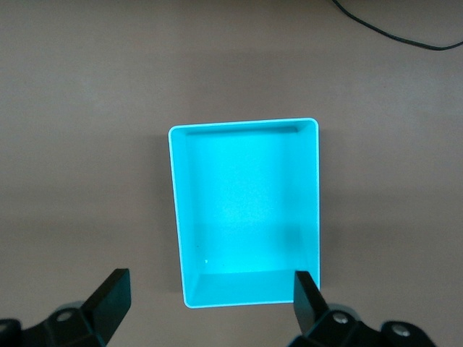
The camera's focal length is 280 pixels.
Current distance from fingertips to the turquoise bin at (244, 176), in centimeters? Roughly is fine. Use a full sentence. Distance from the claw tips to the turquoise bin at (244, 176) is estimated at 40 centimeters.
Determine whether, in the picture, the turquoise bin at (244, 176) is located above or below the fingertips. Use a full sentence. The turquoise bin at (244, 176) appears above the fingertips in the picture.
